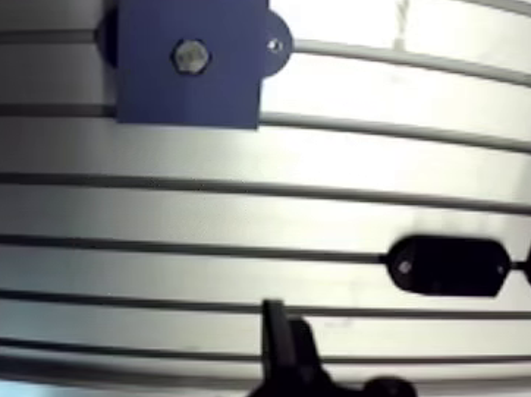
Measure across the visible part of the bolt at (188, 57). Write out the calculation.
Real span: about 1.9 cm
Edge pixels: (172, 57), (210, 57)
Span in pixels = 210 - 172 = 38 px
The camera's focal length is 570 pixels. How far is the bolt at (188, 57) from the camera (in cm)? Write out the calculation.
Depth = focal length * real span / span in pixels = 570 * 1.9 / 38 = 28.5 cm
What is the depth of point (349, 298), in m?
0.427
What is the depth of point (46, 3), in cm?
31.5
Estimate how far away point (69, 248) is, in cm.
40.3
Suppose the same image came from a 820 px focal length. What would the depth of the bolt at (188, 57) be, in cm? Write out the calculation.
Depth = focal length * real span / span in pixels = 820 * 1.9 / 38 = 41.0 cm
